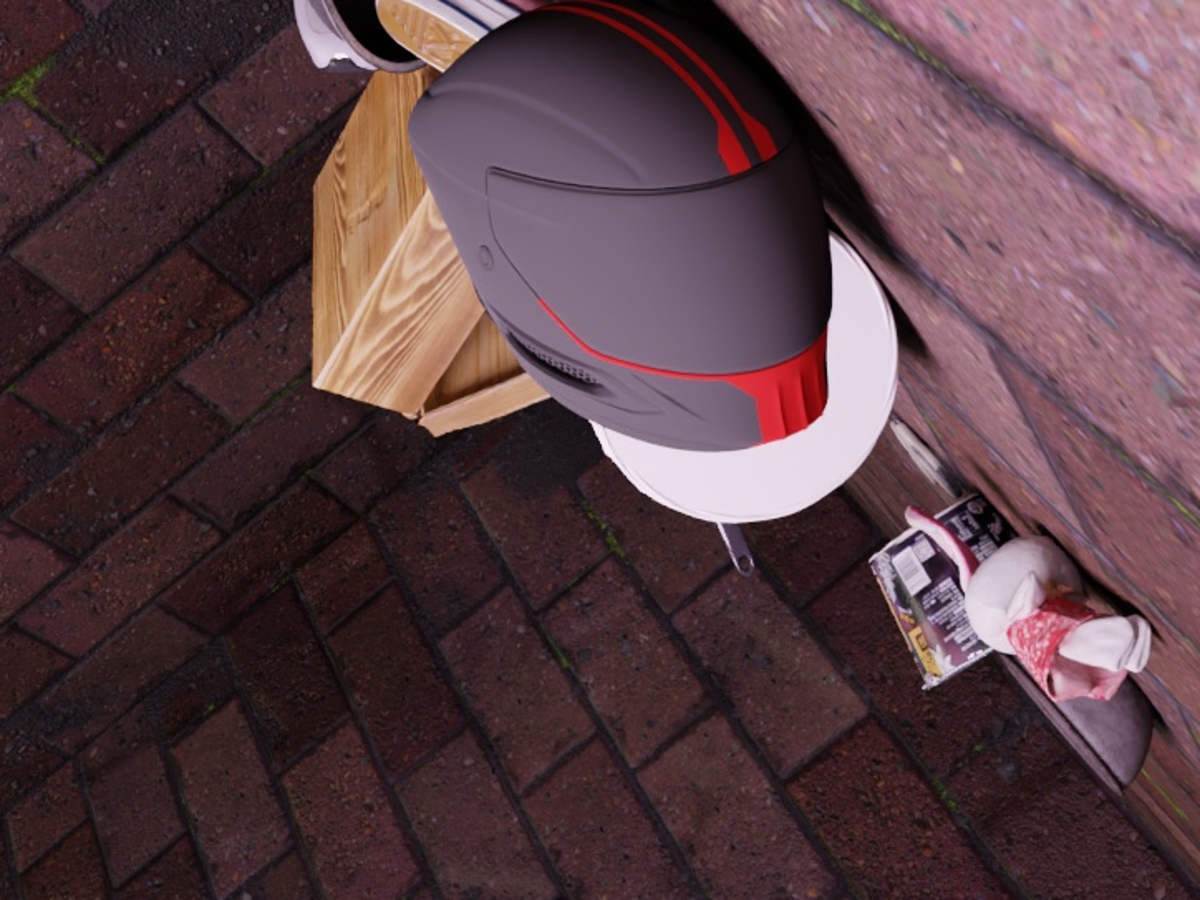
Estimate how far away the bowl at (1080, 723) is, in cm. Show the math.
Edges: (1004, 658), (1122, 790)
True size ≈ 14.6 cm
Apparent size = √((1122 - 1004)² + (790 - 658)²) = 177 px
Focal length ≈ 1520 px
Depth = focal length · true size / apparent size = 1520 · 14.6 / 177 = 125.4 cm
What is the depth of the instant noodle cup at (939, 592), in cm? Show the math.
Edges: (888, 605), (1016, 535)
True size ≈ 11.5 cm
Apparent size = √((1016 - 888)² + (605 - 535)²) = 146 px
Depth = focal length · true size / apparent size = 1520 · 11.5 / 146 = 119.7 cm
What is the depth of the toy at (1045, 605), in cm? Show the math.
Edges: (907, 510), (1120, 687)
True size ≈ 18.3 cm
Apparent size = √((1120 - 907)² + (687 - 510)²) = 277 px
Depth = focal length · true size / apparent size = 1520 · 18.3 / 277 = 100.4 cm
